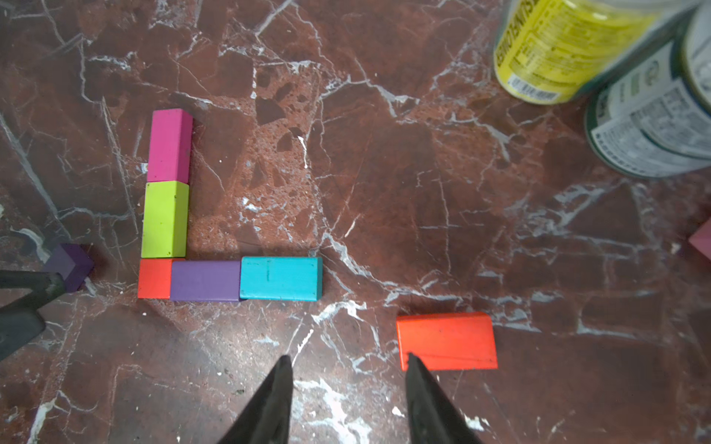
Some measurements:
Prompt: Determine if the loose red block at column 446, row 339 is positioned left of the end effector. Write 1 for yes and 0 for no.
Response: 0

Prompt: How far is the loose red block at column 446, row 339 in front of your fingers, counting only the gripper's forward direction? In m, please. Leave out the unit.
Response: 0.051

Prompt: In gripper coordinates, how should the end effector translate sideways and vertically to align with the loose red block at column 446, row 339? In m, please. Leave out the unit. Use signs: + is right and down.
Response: (0.063, 0.047)

